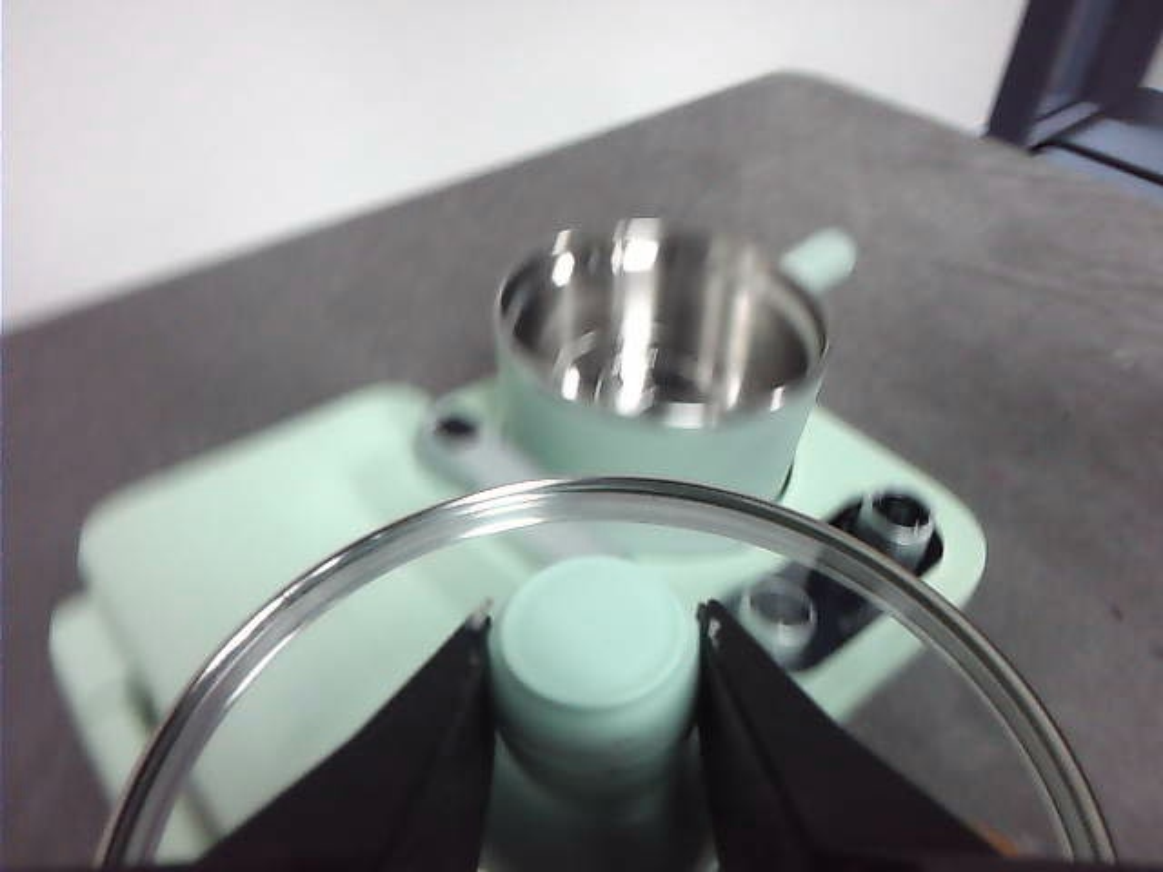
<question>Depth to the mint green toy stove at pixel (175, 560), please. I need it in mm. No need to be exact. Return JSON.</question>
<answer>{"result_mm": 334}</answer>
